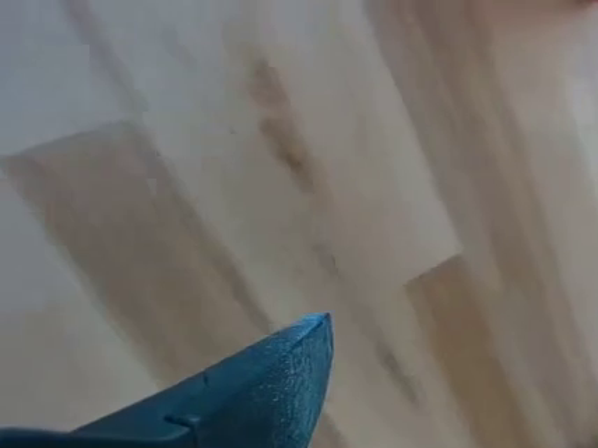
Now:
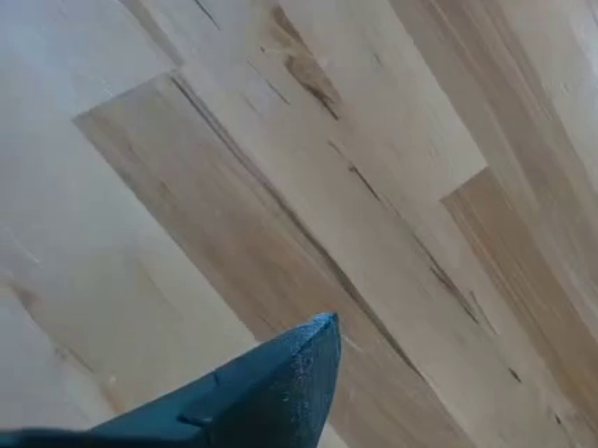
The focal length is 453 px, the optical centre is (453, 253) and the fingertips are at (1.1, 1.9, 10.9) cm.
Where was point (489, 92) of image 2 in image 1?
[476, 176]
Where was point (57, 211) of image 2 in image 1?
out of view
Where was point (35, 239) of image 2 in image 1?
out of view
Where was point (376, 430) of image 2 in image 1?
out of view
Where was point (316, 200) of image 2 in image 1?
[271, 274]
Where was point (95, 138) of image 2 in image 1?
[25, 185]
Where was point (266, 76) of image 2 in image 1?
[237, 134]
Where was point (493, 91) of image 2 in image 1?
[481, 174]
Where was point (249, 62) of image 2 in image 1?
[221, 118]
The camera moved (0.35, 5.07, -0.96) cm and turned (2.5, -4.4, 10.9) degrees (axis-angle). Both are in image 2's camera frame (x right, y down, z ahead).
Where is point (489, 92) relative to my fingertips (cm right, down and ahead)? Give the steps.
Same point in image 1: (476, 176)
Lens distortion: small
Corrected for the turn = (476, 176) rotated by (-2.5, 4.4, -10.9) degrees = (497, 189)
Disparity in y = 189 − 92 = 97 px
Pixels from centre = 189 − 253 = -64 px
Depth = (focal length × move down − pixels from centre × move ahead) / disparity = (453 × 5.07 − (-64) × (-0.96)) / 97 = (2296.71 − 61.44) / 97 = 2235.27 / 97 = 23.0 cm
Right of the camera = (x − centre x) × depth / focal length = (489 − 453) × 23.0 / 453 = 1.8 cm
Down from the camera = (y − centre y) × depth / focal length = (92 − 253) × 23.0 / 453 = -8.2 cm
Offset = (right, down, depth) − fingertips = (1.8, -8.2, 23.0) − (1.1, 1.9, 10.9) = (0.7, -10.1, 12.1) cm
Between the fingers? no
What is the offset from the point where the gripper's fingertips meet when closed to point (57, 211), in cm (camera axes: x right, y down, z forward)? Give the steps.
Same point in image 1: out of view, so can't triangulate
Depth by eye ≈ 15.6 cm
Right of the camera ≈ -13.8 cm
Down from the camera ≈ -1.5 cm
Offset = (right, down, depth) − fingertips = (-13.8, -1.5, 15.6) − (1.1, 1.9, 10.9) = (-14.9, -3.4, 4.7) cm
Between the fingers? no
